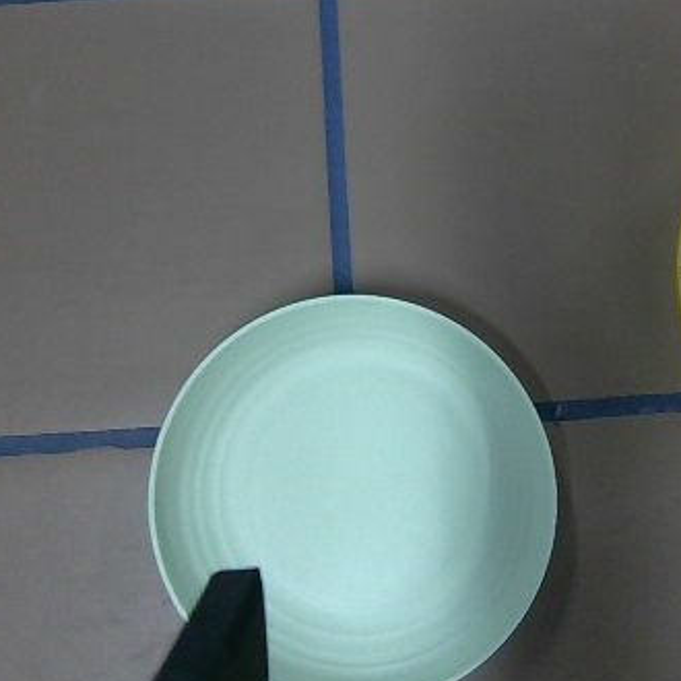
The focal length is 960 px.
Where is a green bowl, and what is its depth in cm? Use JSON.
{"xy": [353, 450], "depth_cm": 49.3}
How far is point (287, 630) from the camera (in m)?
0.480
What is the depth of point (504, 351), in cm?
50.2
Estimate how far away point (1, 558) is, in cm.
49.1
